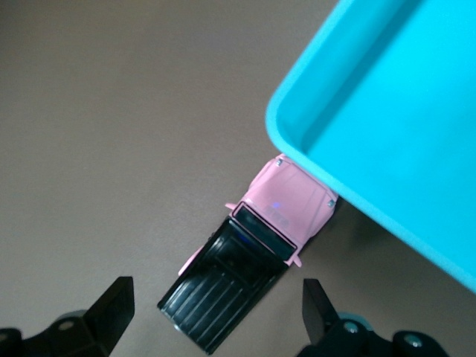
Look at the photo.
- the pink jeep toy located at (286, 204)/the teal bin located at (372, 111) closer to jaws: pink jeep toy
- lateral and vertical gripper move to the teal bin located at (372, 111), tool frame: right by 9.5 cm and up by 10.0 cm
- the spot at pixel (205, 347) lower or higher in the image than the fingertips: lower
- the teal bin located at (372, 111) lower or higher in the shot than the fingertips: higher
